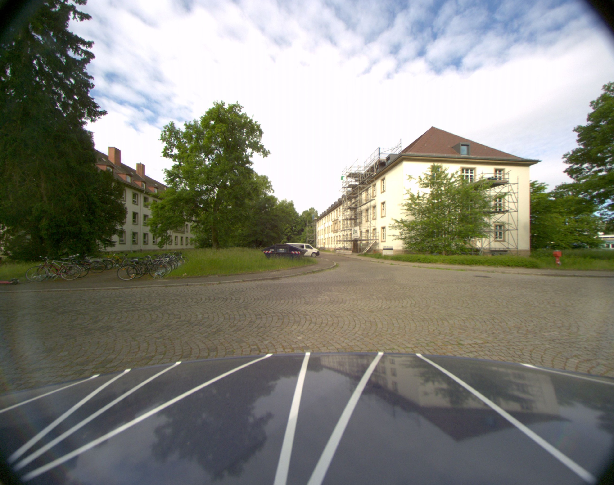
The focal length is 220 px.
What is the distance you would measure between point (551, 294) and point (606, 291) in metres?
2.63

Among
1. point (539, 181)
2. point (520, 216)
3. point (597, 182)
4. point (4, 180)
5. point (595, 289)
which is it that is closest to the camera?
point (595, 289)

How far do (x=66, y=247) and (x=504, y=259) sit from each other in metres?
29.6

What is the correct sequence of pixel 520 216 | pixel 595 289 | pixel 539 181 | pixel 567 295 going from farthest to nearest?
pixel 539 181
pixel 520 216
pixel 595 289
pixel 567 295

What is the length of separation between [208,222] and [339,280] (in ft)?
79.9

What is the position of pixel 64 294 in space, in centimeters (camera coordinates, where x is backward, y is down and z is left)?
(-804, 184, 909)

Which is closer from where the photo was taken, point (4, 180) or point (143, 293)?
point (143, 293)

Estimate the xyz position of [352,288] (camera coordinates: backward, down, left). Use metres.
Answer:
(-8.05, 1.64, -1.64)

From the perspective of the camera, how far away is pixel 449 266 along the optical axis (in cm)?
1665

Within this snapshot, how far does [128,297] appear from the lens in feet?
24.0

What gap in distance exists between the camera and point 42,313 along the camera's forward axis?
543cm

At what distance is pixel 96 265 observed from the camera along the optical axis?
1233 cm

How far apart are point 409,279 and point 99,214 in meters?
20.9

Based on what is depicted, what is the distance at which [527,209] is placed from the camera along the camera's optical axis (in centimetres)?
2707

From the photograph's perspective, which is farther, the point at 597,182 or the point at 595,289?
the point at 597,182

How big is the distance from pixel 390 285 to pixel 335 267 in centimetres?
860

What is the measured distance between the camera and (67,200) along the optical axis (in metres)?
13.8

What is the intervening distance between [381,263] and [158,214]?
29440 mm

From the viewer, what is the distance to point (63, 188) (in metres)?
13.8

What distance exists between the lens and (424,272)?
45.1 feet

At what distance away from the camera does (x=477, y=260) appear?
1584 cm

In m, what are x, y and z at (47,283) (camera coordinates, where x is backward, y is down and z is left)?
(-9.97, 1.79, 12.06)

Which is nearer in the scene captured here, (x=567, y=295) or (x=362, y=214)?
(x=567, y=295)
